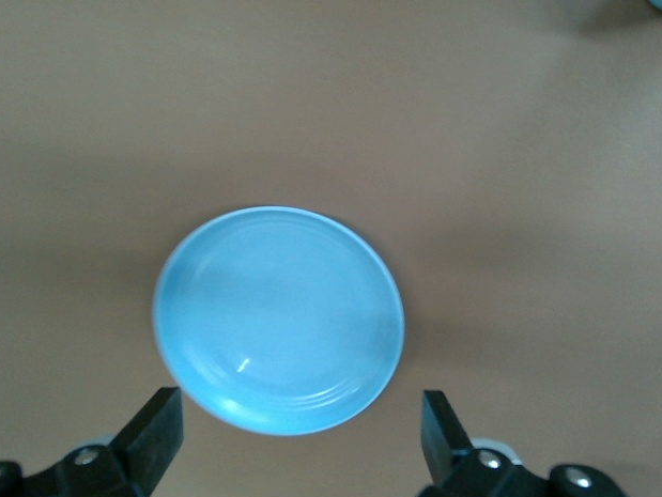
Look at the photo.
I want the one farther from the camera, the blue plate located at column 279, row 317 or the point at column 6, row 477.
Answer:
The blue plate located at column 279, row 317.
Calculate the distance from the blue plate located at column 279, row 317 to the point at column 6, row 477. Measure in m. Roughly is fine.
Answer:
Approximately 0.25m.
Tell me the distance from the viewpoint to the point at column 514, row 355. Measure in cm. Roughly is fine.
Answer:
Approximately 35cm.
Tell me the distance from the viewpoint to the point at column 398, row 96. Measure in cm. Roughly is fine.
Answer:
Approximately 30cm.
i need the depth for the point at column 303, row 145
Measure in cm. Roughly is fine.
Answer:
Approximately 31cm.
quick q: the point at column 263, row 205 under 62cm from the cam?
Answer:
Yes.
